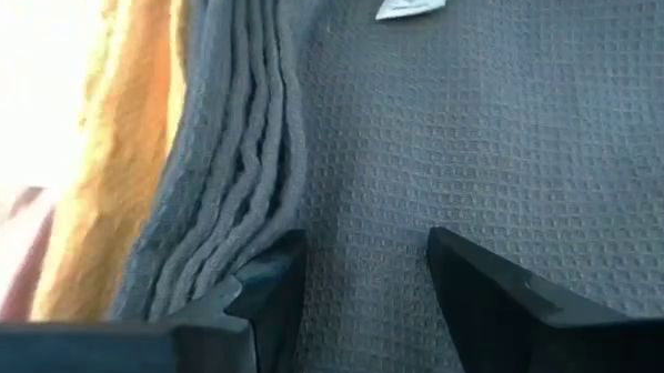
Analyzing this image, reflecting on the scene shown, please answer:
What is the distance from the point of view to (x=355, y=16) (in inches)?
5.26

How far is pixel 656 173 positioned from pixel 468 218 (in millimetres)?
62

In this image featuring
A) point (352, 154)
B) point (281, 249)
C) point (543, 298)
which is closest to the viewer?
point (543, 298)

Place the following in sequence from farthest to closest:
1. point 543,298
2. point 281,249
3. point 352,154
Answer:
point 352,154 > point 281,249 > point 543,298

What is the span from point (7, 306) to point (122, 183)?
59 mm

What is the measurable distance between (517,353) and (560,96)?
0.325 feet

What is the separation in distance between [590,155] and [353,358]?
0.330 feet

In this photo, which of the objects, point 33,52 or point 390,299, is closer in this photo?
point 390,299

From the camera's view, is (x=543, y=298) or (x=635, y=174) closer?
(x=543, y=298)

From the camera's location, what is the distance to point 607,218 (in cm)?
11.1

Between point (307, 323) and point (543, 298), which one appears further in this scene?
point (307, 323)

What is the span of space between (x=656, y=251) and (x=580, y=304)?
0.224ft

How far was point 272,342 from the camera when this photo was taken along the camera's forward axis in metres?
0.07

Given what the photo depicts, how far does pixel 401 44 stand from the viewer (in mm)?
130

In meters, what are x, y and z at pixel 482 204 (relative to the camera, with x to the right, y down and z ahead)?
(0.048, 0.006, 0.114)

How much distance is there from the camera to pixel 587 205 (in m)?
0.11

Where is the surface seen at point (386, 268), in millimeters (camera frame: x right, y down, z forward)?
(16, 24, 108)

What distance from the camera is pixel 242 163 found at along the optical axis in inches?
4.32

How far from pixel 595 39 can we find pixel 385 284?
117mm

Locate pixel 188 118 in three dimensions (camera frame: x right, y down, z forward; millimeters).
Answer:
(-41, -20, 104)

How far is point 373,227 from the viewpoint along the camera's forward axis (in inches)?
4.39

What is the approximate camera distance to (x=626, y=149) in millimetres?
118

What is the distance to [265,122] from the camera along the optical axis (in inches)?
4.49
